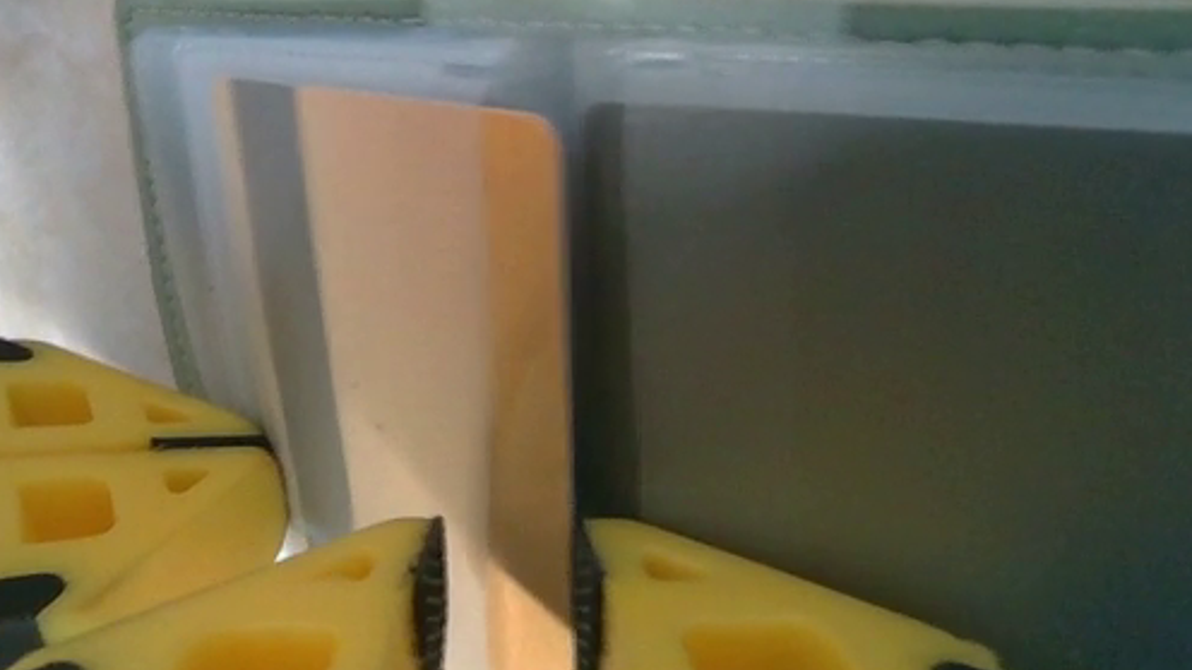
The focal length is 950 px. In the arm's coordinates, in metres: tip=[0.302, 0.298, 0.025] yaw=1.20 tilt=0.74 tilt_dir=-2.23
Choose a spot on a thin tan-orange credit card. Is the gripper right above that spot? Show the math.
Thin tan-orange credit card: pixel (421, 318)
Spot straight below the gripper: (519, 558)
Gap right in the picture ≈ -0.014 m
Gap up in the picture ≈ 0.022 m
Picture right, in the arm's axes = (cos(yaw), sin(yaw)) = (cos(1.20), sin(1.20)) = (0.362, 0.932)
Picture up, in the arm's axes = (-sin(yaw), cos(yaw)) = (-0.932, 0.362)
Move = gap right × picture right + gap up × picture up = -0.014 × (0.362, 0.932) + 0.022 × (-0.932, 0.362) = (-0.026, -0.005) m
Target = tip + move = (0.302, 0.298) + (-0.026, -0.005) = (0.276, 0.293) m
Length of the move = √((-0.026)² + (-0.005)²) = 0.026 m
Lined up (within 0.02 m)? 0.026 ≥ 0.02, so no
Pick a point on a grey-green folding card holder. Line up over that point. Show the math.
Grey-green folding card holder: pixel (962, 25)
Spot straight below the gripper: (519, 558)
Gap right in the picture ≈ 0.033 m
Gap up in the picture ≈ 0.054 m
Picture right, in the arm's axes = (cos(yaw), sin(yaw)) = (cos(1.20), sin(1.20)) = (0.362, 0.932)
Picture up, in the arm's axes = (-sin(yaw), cos(yaw)) = (-0.932, 0.362)
Move = gap right × picture right + gap up × picture up = 0.033 × (0.362, 0.932) + 0.054 × (-0.932, 0.362) = (-0.038, 0.050) m
Target = tip + move = (0.302, 0.298) + (-0.038, 0.050) = (0.264, 0.348) m
Length of the move = √((-0.038)² + 0.050²) = 0.063 m
Already lined up (within 0.02 m)? 0.063 ≥ 0.02, so no
